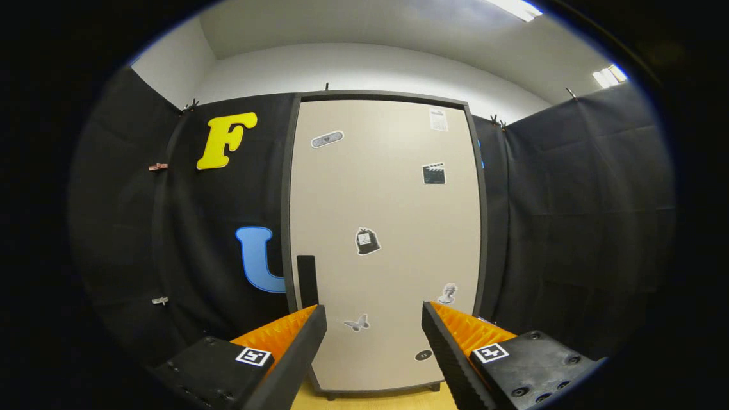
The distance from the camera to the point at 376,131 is 36.2 cm.
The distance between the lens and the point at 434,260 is 33.6 cm.
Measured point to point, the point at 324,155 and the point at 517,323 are 107.9 cm apart.
